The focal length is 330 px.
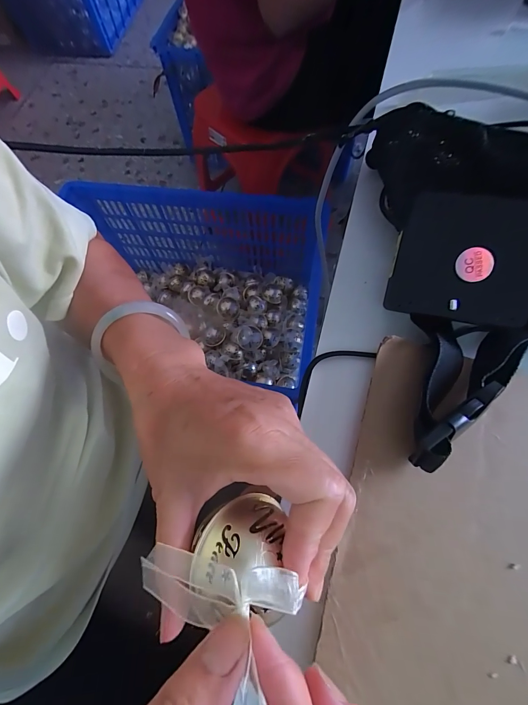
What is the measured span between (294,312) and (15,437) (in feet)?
2.620

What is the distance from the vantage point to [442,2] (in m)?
0.428

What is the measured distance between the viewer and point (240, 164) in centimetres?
109.0

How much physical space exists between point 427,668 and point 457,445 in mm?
114

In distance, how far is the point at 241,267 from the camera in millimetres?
1039

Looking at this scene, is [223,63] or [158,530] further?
[223,63]

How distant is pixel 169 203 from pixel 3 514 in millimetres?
800

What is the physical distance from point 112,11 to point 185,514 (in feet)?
9.446

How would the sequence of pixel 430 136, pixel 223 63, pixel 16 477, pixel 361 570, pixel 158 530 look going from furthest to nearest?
pixel 223 63 > pixel 430 136 > pixel 16 477 > pixel 361 570 > pixel 158 530

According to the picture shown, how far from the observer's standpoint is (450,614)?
6.88 inches

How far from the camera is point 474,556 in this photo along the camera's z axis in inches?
7.28

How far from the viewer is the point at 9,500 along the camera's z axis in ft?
0.666

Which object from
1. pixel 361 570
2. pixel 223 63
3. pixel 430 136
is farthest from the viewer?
pixel 223 63

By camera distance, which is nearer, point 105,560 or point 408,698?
point 408,698

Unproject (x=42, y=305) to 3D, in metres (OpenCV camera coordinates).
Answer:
(-0.166, -0.035, 0.240)

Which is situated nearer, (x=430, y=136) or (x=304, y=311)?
(x=430, y=136)

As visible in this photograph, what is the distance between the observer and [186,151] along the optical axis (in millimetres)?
1157

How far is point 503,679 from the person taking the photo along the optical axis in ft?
0.547

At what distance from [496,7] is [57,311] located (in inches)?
24.82

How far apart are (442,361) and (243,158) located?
3.505 feet

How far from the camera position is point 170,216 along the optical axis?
34.35 inches

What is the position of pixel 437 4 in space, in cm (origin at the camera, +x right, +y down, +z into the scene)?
(21.6, -43.5, 42.7)

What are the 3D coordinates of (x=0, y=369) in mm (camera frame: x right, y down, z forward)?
(-148, 9, 179)
